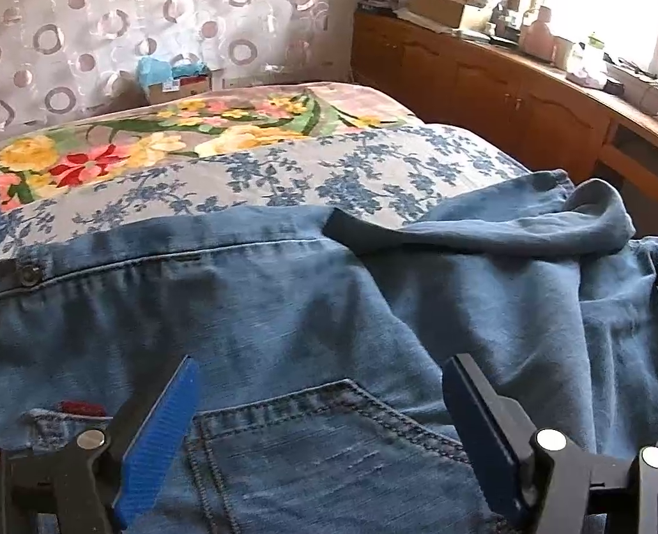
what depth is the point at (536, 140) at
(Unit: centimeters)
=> approximately 117.4 centimeters
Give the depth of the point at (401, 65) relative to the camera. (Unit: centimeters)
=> approximately 161.6 centimeters
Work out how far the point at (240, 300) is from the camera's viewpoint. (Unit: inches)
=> approximately 6.7 inches
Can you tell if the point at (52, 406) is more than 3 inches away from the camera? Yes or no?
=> yes
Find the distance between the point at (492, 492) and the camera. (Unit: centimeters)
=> approximately 7.0 centimeters
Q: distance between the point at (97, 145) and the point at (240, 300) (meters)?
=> approximately 0.962 meters
